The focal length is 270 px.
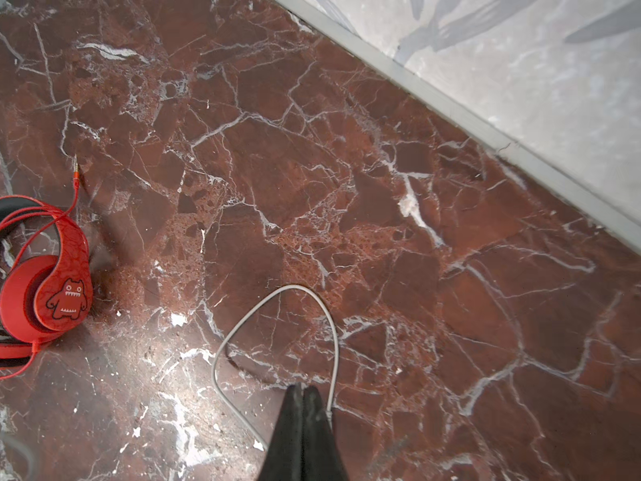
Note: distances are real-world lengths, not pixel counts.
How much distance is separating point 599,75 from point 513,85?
0.06 m

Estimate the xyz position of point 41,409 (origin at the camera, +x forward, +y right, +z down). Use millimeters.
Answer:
(298, -338, 191)

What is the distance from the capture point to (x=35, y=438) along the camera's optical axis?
0.963 feet

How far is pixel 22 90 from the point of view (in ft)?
1.20

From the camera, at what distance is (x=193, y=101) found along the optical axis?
347 mm

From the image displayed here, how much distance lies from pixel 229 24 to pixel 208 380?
16.86 inches

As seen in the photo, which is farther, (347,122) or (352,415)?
(347,122)

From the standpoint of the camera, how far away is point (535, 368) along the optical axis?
0.936 feet

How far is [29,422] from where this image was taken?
0.972 feet

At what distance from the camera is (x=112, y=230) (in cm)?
32.6

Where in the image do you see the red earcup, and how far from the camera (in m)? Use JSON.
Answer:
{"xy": [63, 297], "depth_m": 0.262}

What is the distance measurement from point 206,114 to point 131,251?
189 millimetres

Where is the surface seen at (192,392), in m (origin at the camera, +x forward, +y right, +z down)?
(0.294, -0.145, 0.161)

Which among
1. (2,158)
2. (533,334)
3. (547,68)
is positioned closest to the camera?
(547,68)

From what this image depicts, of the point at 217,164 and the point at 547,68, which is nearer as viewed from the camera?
the point at 547,68

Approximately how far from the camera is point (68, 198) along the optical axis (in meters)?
0.34

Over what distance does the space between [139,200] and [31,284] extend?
135 millimetres

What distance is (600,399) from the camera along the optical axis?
0.28 metres
